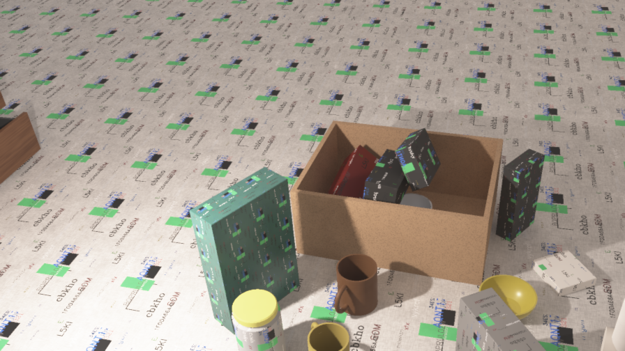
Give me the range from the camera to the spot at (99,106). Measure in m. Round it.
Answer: 2.1 m
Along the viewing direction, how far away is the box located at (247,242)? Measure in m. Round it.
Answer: 1.1 m
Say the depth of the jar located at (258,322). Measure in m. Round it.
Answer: 1.1 m
